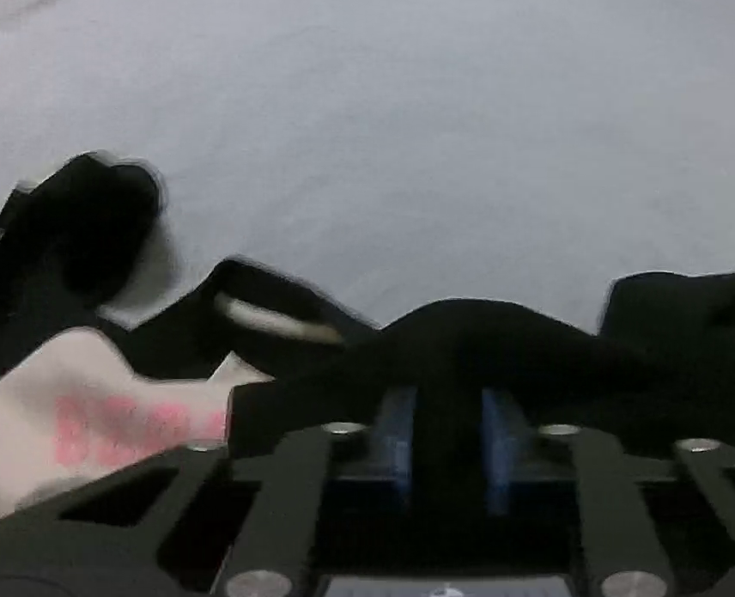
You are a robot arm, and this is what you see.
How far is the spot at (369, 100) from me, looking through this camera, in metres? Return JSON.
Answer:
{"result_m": 0.491}
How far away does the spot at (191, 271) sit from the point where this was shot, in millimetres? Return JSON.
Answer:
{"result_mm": 340}
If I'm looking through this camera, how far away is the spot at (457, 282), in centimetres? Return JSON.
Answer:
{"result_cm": 30.5}
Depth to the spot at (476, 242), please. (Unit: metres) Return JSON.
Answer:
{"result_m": 0.327}
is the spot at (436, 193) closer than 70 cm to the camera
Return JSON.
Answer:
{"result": true}
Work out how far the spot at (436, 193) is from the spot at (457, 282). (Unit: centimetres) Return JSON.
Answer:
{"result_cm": 8.3}
